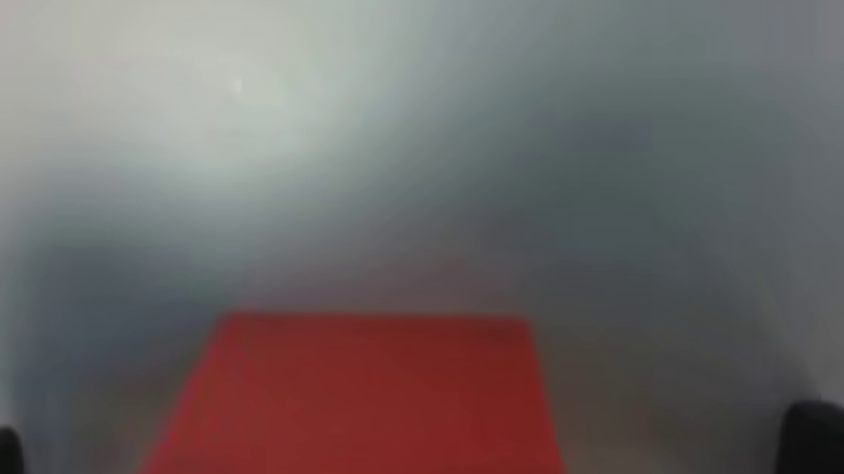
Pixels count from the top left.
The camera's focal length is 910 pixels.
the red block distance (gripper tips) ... 3 cm
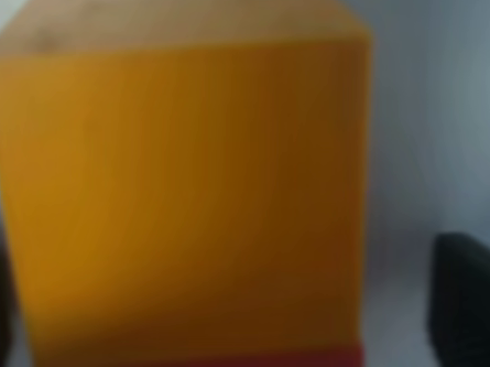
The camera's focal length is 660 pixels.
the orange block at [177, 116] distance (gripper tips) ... 5 cm
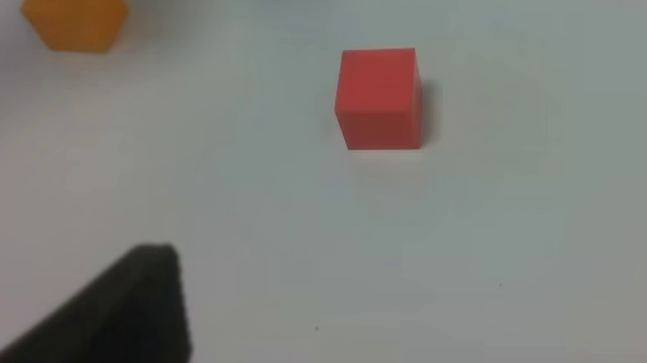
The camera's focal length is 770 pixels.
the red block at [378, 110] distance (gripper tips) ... 27 cm
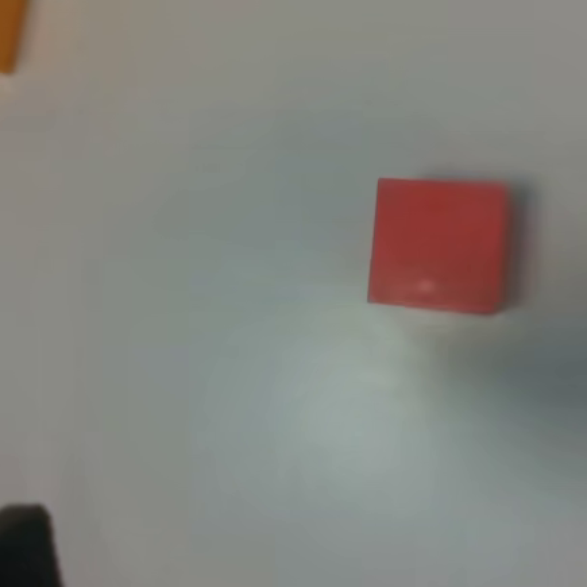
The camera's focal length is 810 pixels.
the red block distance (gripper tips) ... 14 cm
